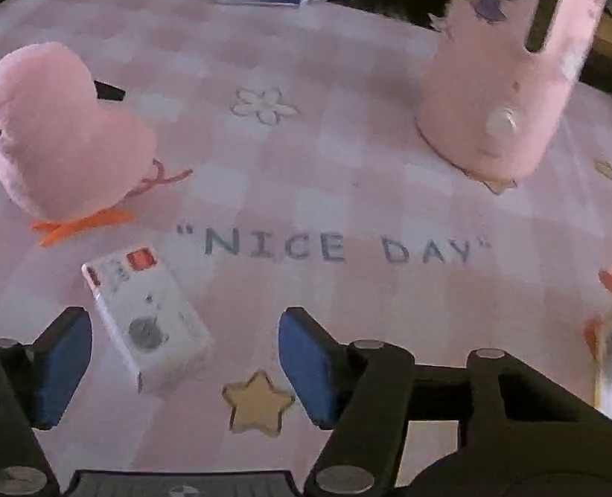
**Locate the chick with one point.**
x=63, y=140

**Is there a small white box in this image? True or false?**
true

